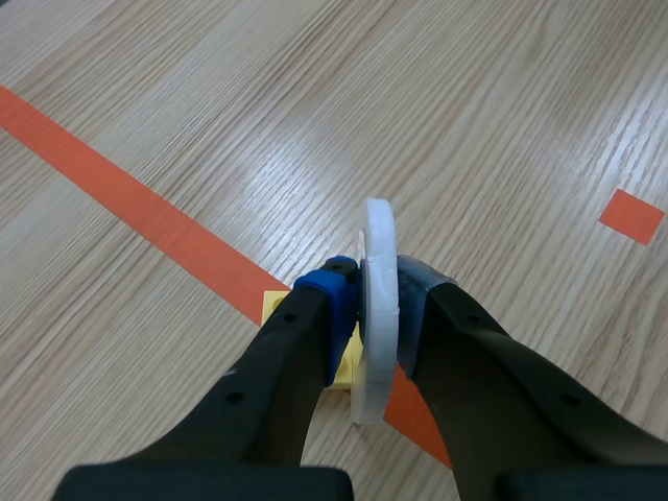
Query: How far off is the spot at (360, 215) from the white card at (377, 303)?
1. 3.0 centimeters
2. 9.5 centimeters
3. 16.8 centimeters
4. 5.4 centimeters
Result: 2
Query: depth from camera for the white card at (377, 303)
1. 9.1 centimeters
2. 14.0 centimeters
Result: 1
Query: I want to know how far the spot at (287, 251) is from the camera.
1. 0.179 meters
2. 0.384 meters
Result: 1
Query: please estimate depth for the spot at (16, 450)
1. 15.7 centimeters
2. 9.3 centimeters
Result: 1
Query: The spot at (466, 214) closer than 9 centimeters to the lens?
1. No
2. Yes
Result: 1
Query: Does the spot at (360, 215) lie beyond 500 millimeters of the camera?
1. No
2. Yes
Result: 1
